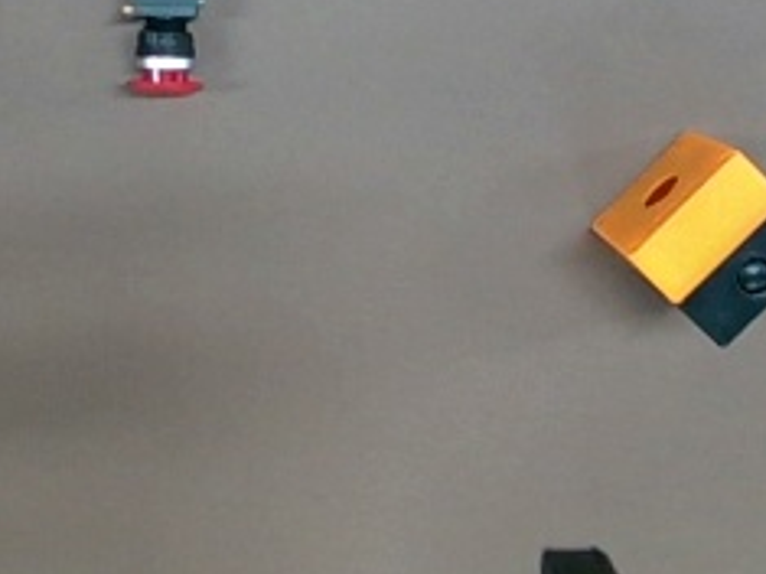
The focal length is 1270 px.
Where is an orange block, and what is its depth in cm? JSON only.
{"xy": [699, 200], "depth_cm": 58.5}
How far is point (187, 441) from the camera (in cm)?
68.2
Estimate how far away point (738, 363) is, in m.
0.671
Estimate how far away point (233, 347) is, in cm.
67.4
